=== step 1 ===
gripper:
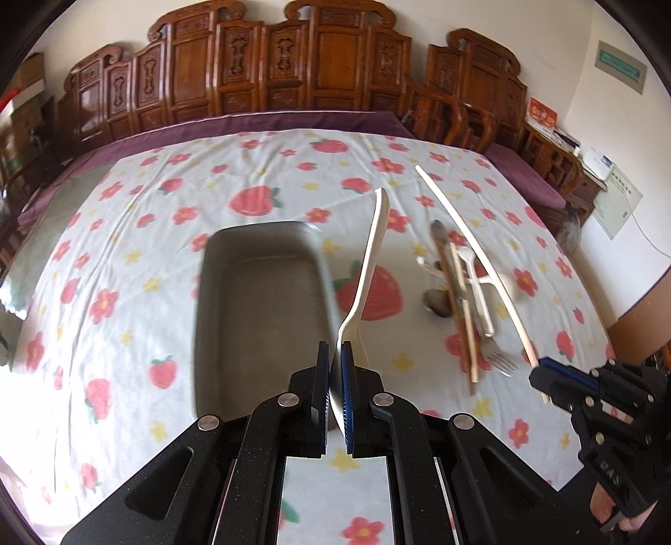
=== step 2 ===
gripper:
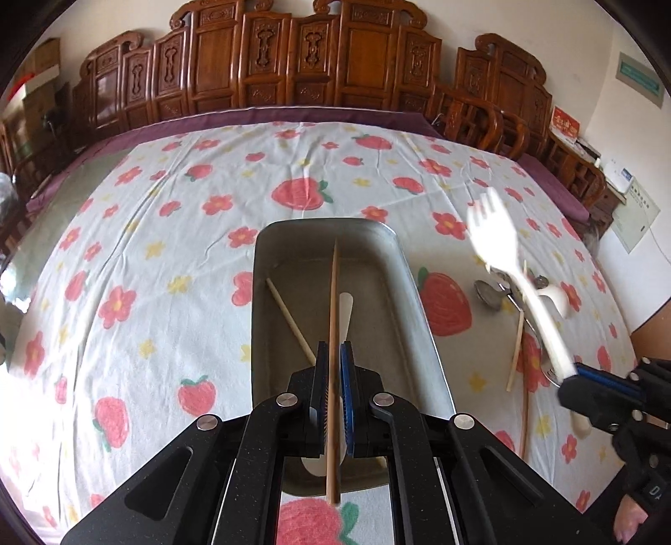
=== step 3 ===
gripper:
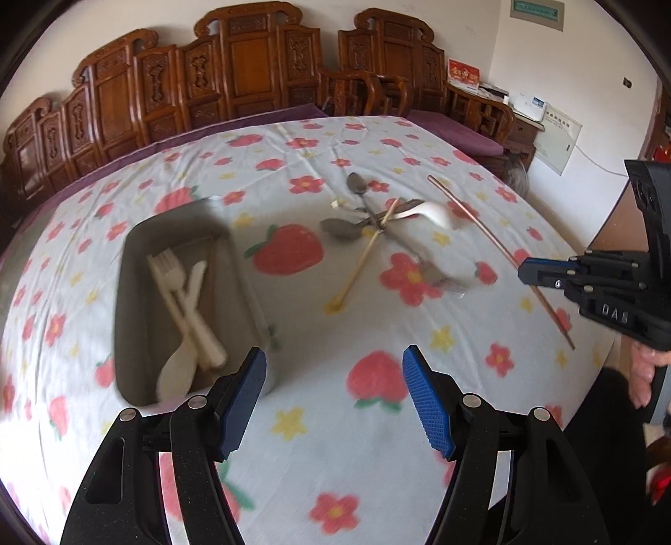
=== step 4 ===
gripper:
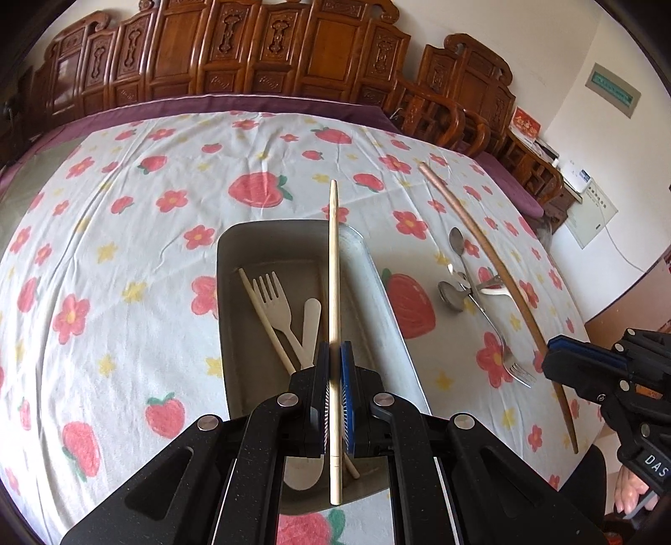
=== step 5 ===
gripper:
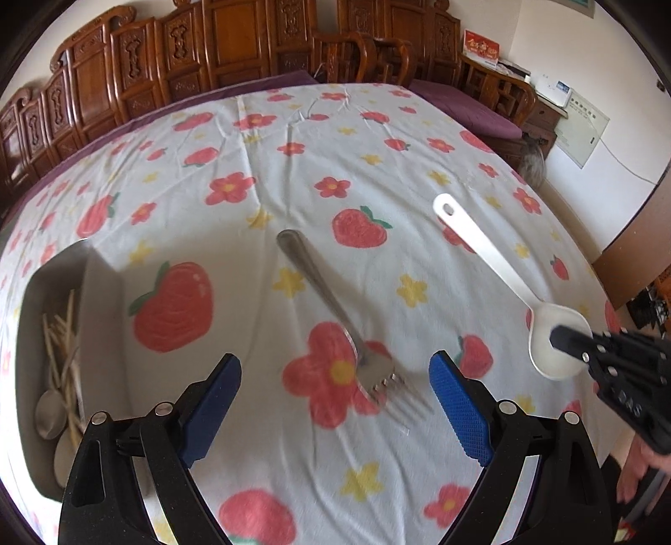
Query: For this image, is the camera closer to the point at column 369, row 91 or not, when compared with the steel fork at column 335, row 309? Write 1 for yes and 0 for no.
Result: 0
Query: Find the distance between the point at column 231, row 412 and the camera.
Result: 14.0cm
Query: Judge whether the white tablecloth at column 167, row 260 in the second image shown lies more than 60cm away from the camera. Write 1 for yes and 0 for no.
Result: 0
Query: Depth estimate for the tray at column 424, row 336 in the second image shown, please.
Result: 17.6cm
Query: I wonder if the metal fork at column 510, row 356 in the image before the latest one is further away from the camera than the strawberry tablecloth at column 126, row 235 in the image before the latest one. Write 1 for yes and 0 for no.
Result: 1
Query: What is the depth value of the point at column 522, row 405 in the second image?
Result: 18.6cm
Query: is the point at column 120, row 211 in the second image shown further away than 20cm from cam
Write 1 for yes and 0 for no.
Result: 1
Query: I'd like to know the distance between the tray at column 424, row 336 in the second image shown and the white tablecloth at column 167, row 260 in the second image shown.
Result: 27.4cm
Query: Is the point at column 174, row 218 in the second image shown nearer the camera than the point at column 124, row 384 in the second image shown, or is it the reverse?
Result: The point at column 124, row 384 in the second image shown
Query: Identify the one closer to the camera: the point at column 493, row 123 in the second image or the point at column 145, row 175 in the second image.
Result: The point at column 145, row 175 in the second image
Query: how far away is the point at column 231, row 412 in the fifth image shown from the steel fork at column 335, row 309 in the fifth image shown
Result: 10.0cm
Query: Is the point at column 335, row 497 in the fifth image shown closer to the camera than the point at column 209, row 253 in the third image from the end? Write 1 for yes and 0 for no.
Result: 1
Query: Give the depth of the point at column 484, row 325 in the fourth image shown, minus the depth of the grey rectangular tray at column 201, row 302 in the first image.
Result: 6.9cm
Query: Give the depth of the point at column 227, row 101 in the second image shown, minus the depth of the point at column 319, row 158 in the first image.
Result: 43.1cm
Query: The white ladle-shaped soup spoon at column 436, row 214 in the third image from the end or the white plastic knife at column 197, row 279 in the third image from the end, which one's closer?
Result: The white plastic knife
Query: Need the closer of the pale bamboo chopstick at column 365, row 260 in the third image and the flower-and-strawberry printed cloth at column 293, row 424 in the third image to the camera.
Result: The flower-and-strawberry printed cloth
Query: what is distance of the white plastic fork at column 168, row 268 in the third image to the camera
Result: 23.3cm
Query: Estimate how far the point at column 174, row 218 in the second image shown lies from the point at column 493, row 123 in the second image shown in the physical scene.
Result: 85.5cm
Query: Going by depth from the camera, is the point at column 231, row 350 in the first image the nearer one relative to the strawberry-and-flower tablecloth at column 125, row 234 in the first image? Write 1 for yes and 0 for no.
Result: 1
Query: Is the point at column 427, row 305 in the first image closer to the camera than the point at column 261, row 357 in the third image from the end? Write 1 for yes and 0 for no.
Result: 0
